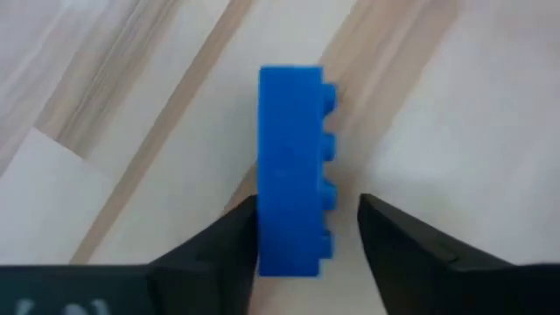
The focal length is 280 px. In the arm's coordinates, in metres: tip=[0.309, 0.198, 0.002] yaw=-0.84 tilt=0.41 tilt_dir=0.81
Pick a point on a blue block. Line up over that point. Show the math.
Blue block: pixel (293, 171)
Going straight down, the gripper lands at: (311, 205)
Error right in the image: about -0.007 m
Error up in the image: about 0.013 m
Image right, in the arm's axes = (cos(yaw), sin(yaw)) = (cos(-0.84), sin(-0.84)) = (0.667, -0.745)
Image up, in the arm's axes = (-sin(yaw), cos(yaw)) = (0.745, 0.667)
Move = error right * image right + error up * image up = -0.007 * (0.667, -0.745) + 0.013 * (0.745, 0.667) = (0.005, 0.014) m
Target = tip + move = (0.309, 0.198) + (0.005, 0.014) = (0.314, 0.212) m
Distance to move = sqrt(0.005^2 + 0.014^2) = 0.015 m
Lined up to begin with (within 0.02 m)? 0.015 < 0.02, so yes
